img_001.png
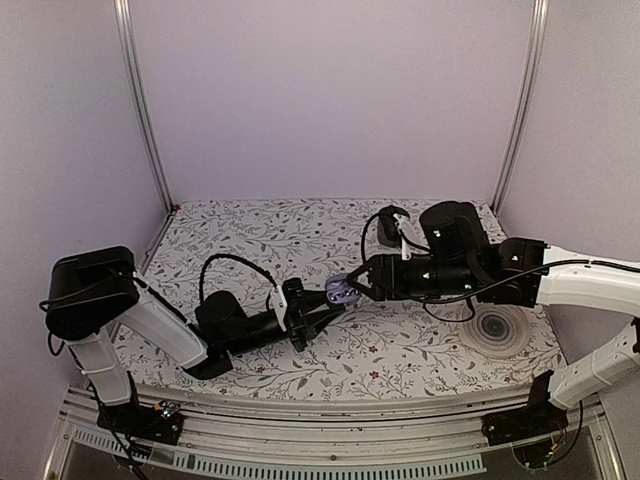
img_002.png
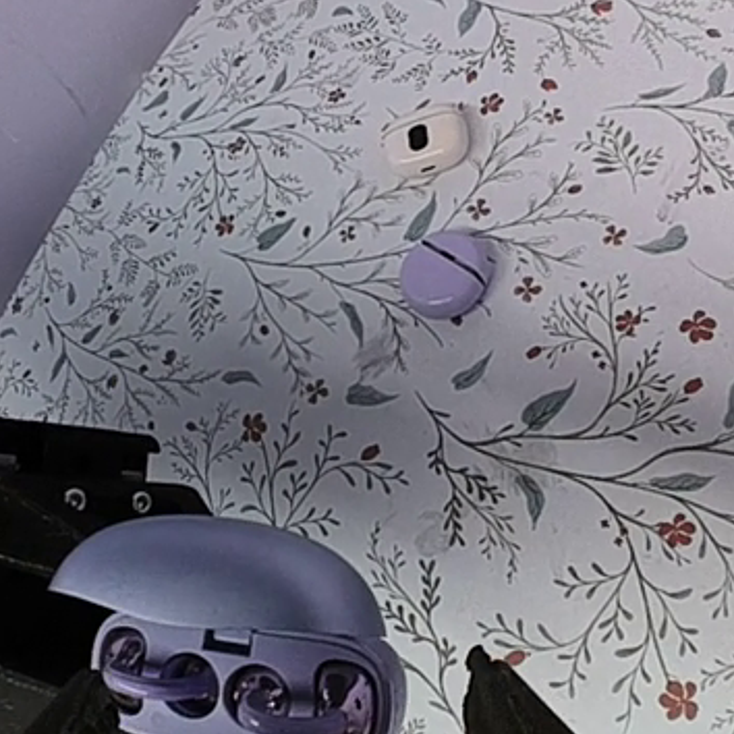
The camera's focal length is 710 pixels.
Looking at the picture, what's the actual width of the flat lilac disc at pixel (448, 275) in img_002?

5.4 cm.

